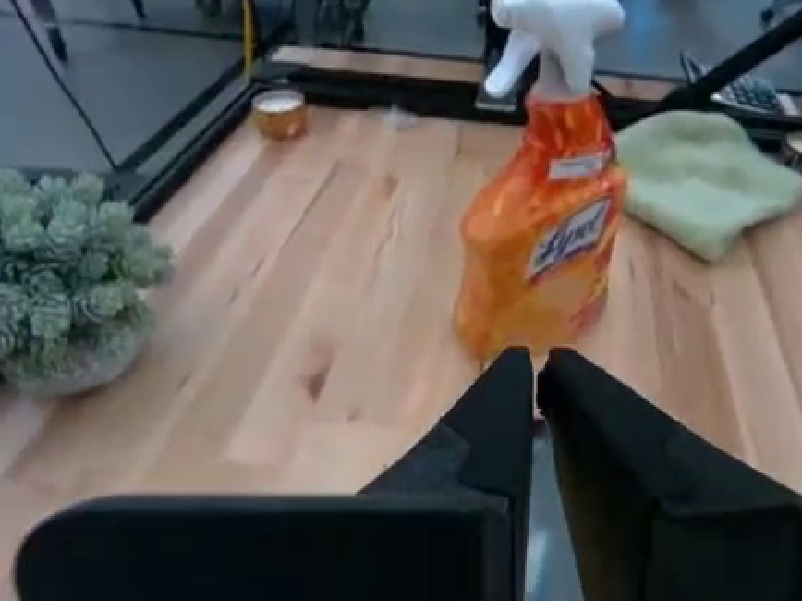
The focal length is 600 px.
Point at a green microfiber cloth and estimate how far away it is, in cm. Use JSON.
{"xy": [710, 187], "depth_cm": 63.4}
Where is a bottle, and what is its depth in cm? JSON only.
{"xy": [542, 215], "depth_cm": 39.4}
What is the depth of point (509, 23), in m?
0.323
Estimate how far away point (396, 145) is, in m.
0.724
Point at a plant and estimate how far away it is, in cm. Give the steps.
Location: (24, 278)
Endpoints: (5, 171), (51, 376)
Size in pixels = √((51 - 5)² + (376 - 171)²) = 210 px
Real size ≈ 13.4 cm
Distance from the camera = focal length · real size / size in pixels = 600 · 13.4 / 210 = 38.3 cm
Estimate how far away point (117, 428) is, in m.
0.411
